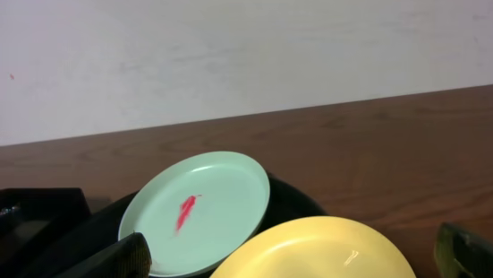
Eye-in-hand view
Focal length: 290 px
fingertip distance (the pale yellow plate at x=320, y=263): 187 millimeters.
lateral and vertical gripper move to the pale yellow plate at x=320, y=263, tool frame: Right 33 millimeters; down 135 millimeters.
